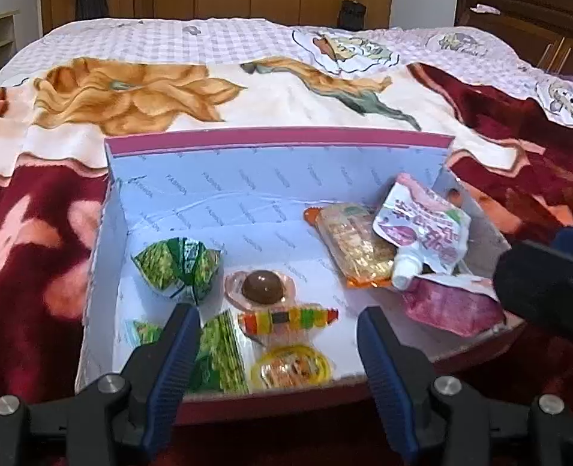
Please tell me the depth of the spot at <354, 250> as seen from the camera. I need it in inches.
10.1
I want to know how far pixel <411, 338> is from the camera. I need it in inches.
9.2
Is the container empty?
No, there are several small items in it.
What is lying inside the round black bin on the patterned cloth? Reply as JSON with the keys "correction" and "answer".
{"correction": "The container is not round and black; it is a roughly rectangular, pale blue-grey bin.", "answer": "Several small, colourful items, some of which look like wrapped packets"}
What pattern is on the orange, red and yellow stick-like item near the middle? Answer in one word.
Stripes
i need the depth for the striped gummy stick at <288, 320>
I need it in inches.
7.8
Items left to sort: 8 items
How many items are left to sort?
8 items
